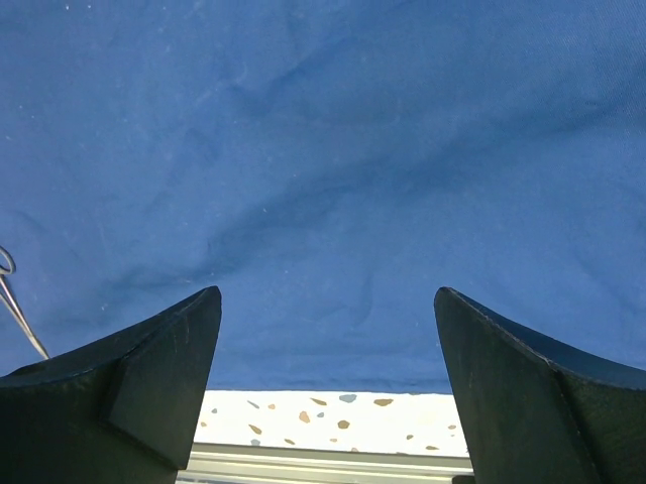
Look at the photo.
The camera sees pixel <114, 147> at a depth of 10.1 in.
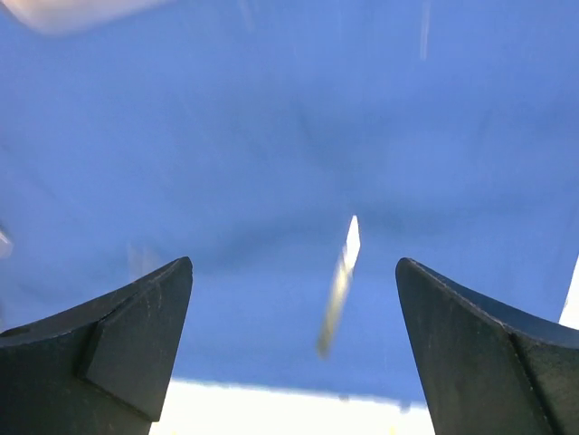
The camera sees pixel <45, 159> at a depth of 10.8 in.
